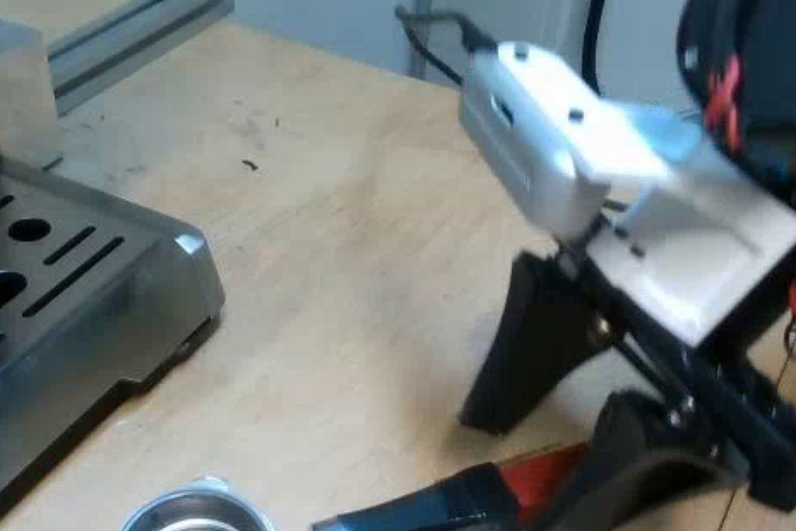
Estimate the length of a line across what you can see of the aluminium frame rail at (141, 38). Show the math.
Real span ≈ 4.1 cm
Endpoints: (122, 6), (153, 57)
Span in pixels = sqrt((153 - 122)^2 + (57 - 6)^2) = 60 px
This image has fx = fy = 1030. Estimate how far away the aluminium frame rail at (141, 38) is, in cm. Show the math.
Distance from the camera = focal length * real span / span in pixels = 1030 * 4.1 / 60 = 70.4 cm
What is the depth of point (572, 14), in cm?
135.6
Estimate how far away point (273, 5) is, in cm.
146.1
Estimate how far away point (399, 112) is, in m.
0.69
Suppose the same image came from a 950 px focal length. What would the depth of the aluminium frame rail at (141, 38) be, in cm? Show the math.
Distance from the camera = focal length * real span / span in pixels = 950 * 4.1 / 60 = 64.9 cm
